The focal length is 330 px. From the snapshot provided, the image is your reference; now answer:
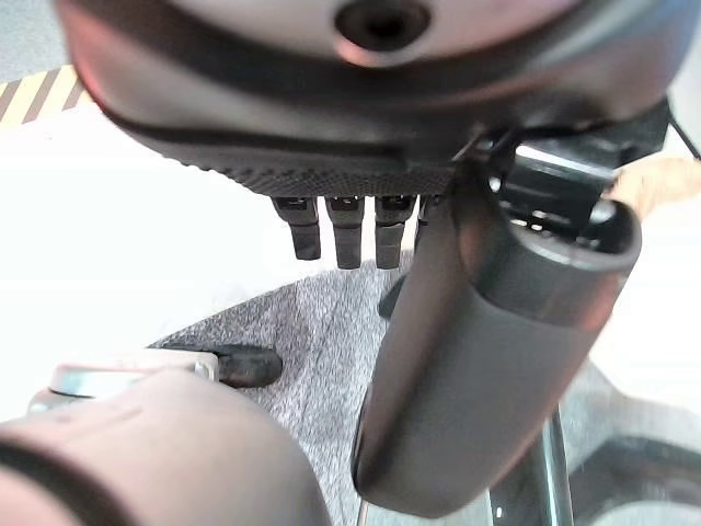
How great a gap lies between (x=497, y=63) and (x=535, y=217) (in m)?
0.024

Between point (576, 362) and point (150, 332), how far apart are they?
2.000 feet

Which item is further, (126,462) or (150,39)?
(126,462)

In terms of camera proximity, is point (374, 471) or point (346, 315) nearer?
point (374, 471)

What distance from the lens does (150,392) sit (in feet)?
0.474

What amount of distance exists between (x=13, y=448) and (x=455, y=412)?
0.123 meters

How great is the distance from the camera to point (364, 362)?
0.616m

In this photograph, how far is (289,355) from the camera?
58.0 centimetres

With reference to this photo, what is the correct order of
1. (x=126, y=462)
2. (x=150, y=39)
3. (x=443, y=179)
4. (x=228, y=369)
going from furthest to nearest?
(x=228, y=369) → (x=126, y=462) → (x=443, y=179) → (x=150, y=39)

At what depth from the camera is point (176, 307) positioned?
54.4 centimetres

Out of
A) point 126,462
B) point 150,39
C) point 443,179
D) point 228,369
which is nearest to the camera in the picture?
point 150,39

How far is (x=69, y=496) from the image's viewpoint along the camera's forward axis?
86 millimetres

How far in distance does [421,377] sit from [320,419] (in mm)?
562

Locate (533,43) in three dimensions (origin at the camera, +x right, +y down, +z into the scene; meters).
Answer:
(0.022, -0.031, 0.044)

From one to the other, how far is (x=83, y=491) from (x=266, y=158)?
0.102 m

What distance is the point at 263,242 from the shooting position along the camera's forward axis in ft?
1.967

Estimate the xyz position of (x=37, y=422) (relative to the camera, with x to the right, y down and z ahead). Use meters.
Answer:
(-0.107, 0.047, 0.107)

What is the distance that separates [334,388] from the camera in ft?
1.949

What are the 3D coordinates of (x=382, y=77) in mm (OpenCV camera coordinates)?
(2, -30, 49)

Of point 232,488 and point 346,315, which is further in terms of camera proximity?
point 346,315

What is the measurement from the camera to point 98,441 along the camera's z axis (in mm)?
104

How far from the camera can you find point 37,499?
0.273 feet

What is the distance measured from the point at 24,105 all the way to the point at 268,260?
498 mm
